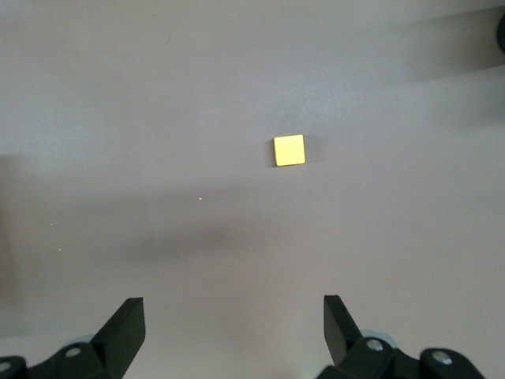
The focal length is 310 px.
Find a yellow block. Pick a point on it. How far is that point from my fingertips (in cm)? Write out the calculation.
Where the fingertips would meet: at (234, 302), depth ≈ 16.4 cm
Yellow block: at (289, 150), depth ≈ 52.9 cm
Forward = object depth − fingertip depth = 52.9 − 16.4 = 36.5 cm
Right of the fingertips ≈ 7.2 cm
Down from the fingertips ≈ -12.9 cm
Total distance = √(forward² + right² + down²) = √(36.5² + 7.2² + (-12.9)²) = 39.4 cm
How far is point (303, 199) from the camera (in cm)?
58.7
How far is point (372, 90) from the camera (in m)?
0.549
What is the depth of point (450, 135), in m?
0.556
